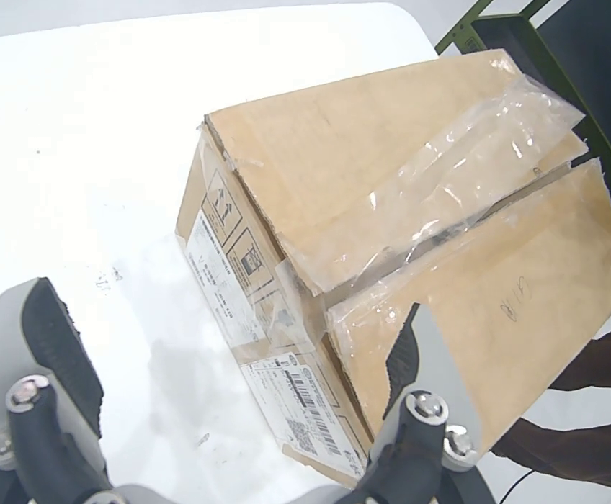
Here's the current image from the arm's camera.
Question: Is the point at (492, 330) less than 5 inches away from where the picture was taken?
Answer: no

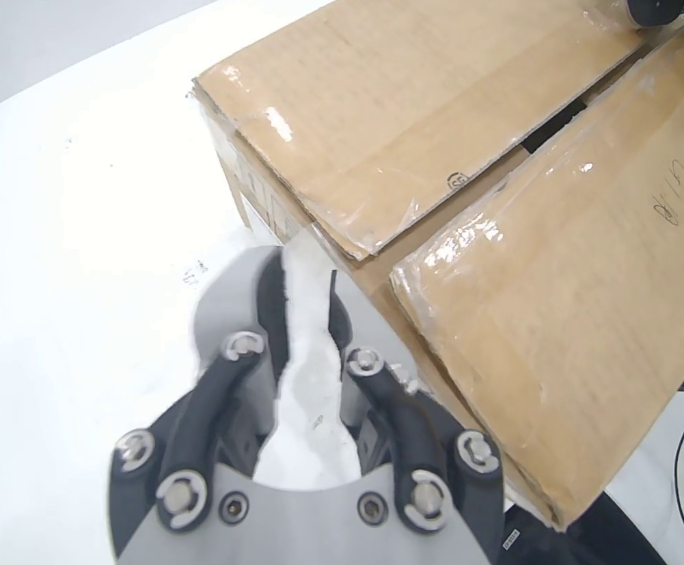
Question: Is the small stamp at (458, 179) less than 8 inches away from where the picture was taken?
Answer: yes

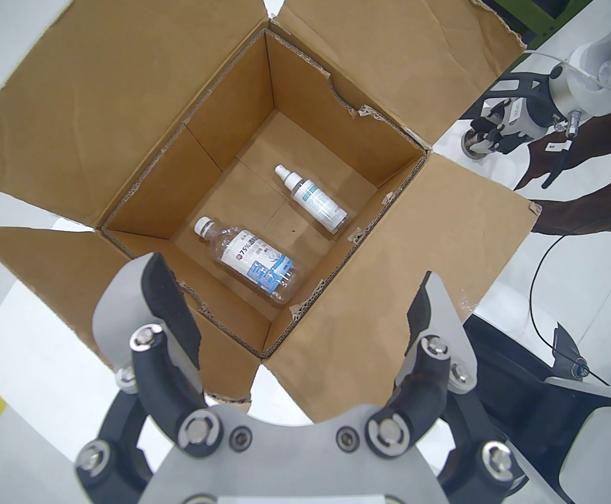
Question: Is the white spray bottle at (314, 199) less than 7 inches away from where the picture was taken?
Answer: no

